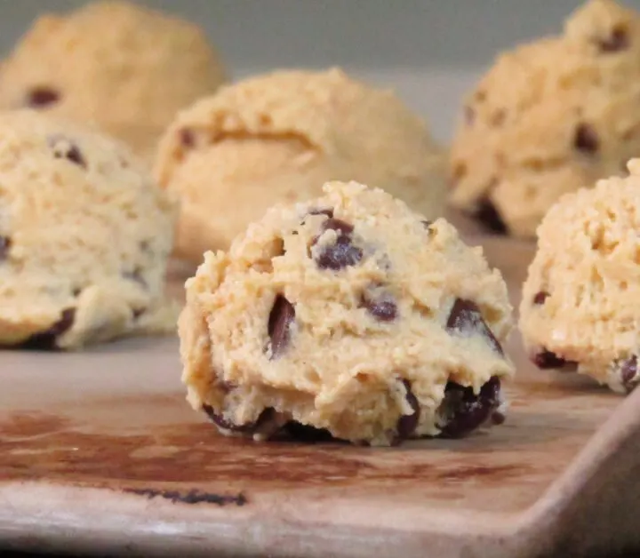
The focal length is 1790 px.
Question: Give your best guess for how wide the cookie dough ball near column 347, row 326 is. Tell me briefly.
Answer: Around 1.8 inches across.

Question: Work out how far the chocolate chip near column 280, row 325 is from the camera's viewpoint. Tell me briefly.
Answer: I'd say 9.6 inches.

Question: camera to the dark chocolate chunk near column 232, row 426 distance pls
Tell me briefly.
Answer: Somewhere near 9.6 inches.

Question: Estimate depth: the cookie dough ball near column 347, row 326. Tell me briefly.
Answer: It's about 9.5 inches away.

